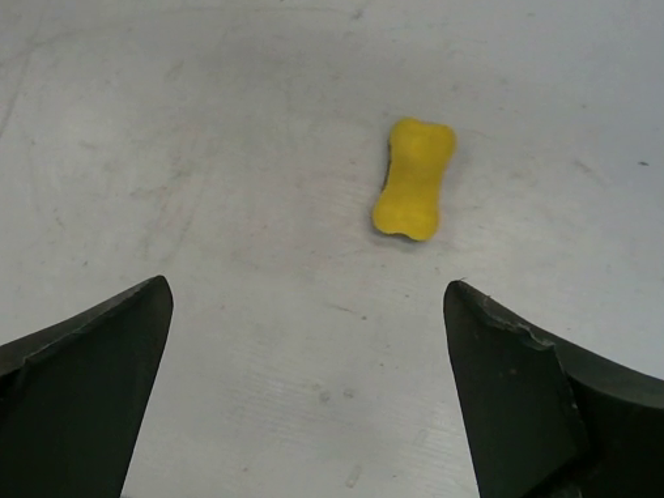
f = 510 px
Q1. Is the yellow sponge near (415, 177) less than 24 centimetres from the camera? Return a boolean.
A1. false

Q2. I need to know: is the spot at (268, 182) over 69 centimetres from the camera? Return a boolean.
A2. false

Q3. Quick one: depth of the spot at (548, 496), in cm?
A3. 8.3

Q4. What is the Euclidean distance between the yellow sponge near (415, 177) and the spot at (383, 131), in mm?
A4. 42

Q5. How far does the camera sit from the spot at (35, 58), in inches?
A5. 13.4

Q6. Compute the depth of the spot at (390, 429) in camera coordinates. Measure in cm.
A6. 32.3

